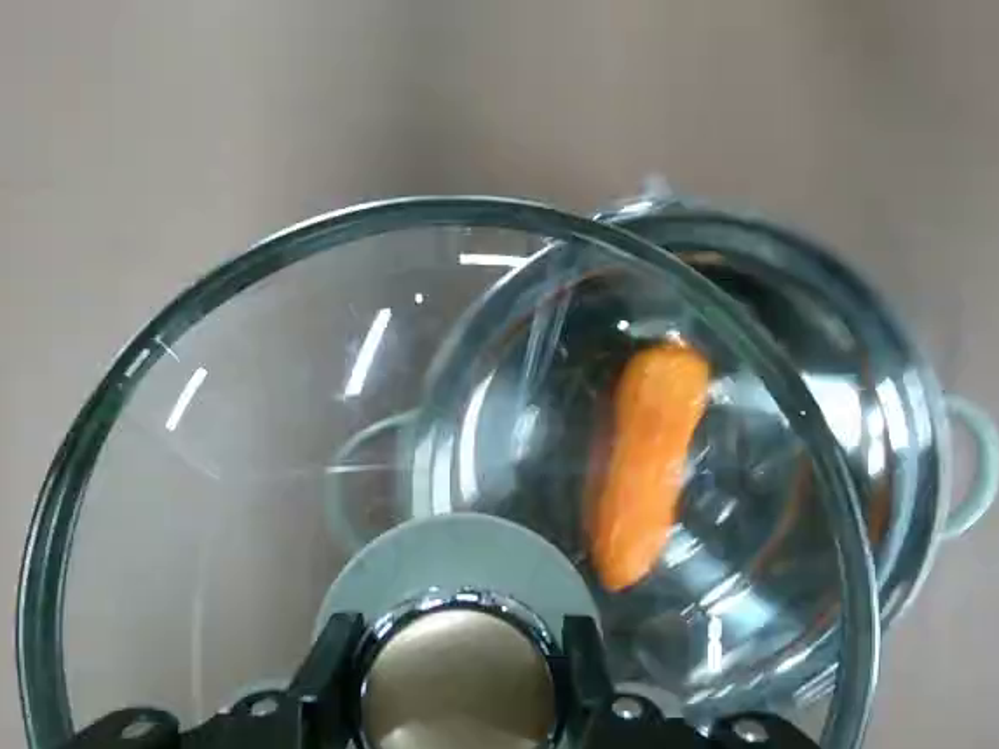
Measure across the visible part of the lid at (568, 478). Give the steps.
Physical span ≈ 22.5 cm
Opposite edges: (51, 472), (850, 482)
Apparent span = √((850 − 51)² + (482 − 472)²) = 799 px
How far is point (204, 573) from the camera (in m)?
0.36
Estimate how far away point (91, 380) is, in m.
0.40
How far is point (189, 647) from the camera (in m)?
0.36
